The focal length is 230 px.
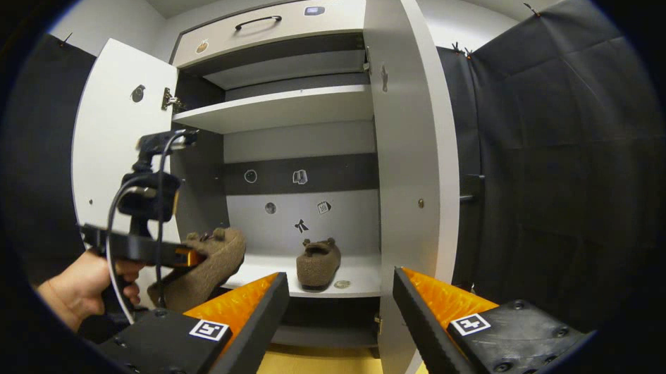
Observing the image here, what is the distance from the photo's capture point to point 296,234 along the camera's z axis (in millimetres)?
711

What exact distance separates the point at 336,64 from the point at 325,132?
24.4cm

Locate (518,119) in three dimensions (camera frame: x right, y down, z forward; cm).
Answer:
(80.8, -31.6, 68.8)

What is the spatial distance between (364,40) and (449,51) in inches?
38.87

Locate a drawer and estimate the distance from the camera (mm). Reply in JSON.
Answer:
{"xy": [269, 27], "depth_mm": 370}

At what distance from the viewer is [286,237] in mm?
714

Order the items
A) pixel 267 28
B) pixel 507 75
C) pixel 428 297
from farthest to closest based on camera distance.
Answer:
pixel 507 75 → pixel 267 28 → pixel 428 297

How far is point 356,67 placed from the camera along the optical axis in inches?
22.49

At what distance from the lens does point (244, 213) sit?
2.360 feet

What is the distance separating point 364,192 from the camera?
2.262ft

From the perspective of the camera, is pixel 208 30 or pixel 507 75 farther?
pixel 507 75

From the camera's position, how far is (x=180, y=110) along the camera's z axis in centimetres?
44.5

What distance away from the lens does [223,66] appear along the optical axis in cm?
45.6

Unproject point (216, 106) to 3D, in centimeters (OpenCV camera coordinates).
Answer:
(-25.8, -19.9, 42.0)

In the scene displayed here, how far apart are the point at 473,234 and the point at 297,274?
1.003 metres

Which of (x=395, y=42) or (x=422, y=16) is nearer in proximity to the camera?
(x=422, y=16)

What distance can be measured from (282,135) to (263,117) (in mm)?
162

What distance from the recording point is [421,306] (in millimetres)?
92
